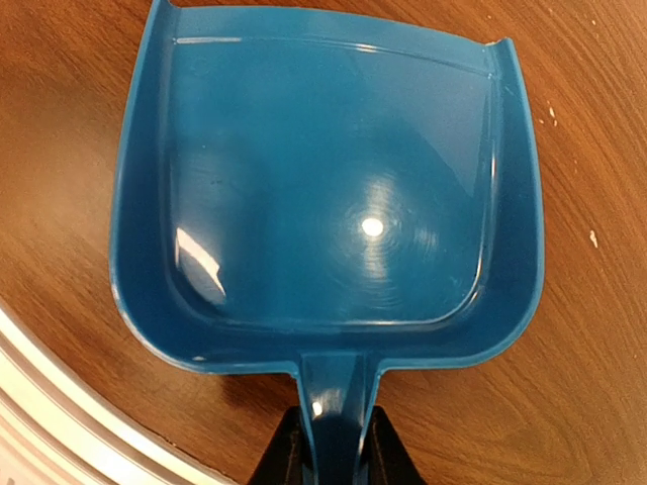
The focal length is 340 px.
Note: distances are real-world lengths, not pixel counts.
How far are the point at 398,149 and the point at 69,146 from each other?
110 mm

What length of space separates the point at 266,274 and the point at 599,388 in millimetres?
195

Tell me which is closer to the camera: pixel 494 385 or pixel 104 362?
pixel 104 362

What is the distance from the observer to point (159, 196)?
0.297ft

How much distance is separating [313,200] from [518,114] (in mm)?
72

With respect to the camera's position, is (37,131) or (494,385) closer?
(37,131)

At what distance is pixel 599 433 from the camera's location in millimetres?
150

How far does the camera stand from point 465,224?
0.342 feet

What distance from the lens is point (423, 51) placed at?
9.7 cm

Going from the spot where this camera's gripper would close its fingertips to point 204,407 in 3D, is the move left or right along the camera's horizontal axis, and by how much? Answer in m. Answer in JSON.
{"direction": "left", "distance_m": 0.047}

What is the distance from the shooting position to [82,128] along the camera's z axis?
0.298ft

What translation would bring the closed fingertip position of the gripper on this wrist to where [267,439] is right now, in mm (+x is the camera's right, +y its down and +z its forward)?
(-25, 21, 22)

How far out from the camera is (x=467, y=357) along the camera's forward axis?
7.4cm

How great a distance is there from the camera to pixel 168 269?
0.092 metres

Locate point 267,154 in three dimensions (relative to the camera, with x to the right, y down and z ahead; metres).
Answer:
(-0.017, -0.025, 0.095)

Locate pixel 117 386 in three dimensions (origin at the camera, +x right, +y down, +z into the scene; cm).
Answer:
(-7.8, 5.4, 10.3)

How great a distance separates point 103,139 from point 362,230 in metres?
0.090

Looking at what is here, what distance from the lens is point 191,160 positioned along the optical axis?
0.093 meters

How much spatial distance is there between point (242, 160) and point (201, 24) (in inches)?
1.93

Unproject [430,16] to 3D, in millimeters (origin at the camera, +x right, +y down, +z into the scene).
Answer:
(37, -82, 103)

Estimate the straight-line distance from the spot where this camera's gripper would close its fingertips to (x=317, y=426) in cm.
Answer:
2.1

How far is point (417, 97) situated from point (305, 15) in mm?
44

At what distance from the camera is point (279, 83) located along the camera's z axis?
9.3 cm

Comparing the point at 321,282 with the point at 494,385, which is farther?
the point at 494,385

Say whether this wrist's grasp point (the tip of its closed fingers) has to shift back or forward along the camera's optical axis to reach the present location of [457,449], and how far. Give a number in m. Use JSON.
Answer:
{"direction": "forward", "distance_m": 0.036}
